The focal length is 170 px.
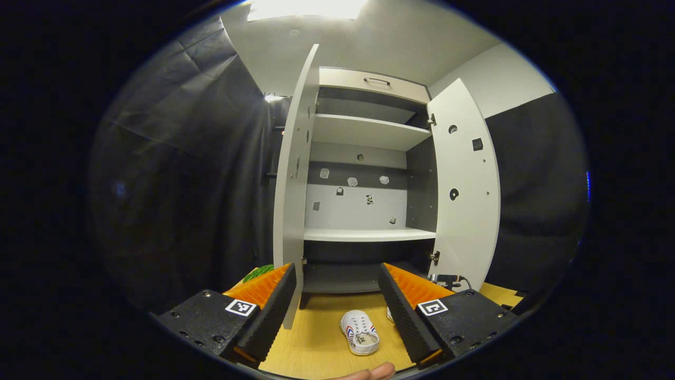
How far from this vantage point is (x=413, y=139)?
0.629 m

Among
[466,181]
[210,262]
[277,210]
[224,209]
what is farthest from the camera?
[224,209]

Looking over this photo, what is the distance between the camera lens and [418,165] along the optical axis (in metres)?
0.663

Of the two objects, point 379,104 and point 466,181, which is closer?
point 466,181

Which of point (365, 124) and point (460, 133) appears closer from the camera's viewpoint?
point (460, 133)

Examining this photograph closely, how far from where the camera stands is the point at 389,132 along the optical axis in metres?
0.604

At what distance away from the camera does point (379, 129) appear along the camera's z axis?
1.927 ft

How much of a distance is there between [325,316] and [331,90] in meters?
0.934

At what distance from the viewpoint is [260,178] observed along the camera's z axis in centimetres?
100.6

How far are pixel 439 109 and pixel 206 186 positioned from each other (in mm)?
993

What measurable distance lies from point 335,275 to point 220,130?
0.853 metres

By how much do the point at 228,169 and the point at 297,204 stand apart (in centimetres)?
63.8

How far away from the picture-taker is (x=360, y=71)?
1.873 feet

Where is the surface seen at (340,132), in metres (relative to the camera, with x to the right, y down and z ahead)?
(0.012, -0.273, 0.635)

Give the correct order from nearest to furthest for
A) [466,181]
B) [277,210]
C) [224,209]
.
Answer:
[277,210] < [466,181] < [224,209]

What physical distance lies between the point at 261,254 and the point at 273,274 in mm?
992

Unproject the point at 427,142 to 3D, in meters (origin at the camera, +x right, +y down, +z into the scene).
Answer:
(0.367, -0.230, 0.585)

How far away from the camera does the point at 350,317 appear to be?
0.380 meters

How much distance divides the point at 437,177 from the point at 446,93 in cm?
36.8

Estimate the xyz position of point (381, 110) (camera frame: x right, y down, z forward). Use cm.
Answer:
(20.2, -43.2, 67.6)

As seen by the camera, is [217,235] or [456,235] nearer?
[456,235]

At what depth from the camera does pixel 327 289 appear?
0.424 m

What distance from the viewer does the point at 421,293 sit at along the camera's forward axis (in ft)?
0.269
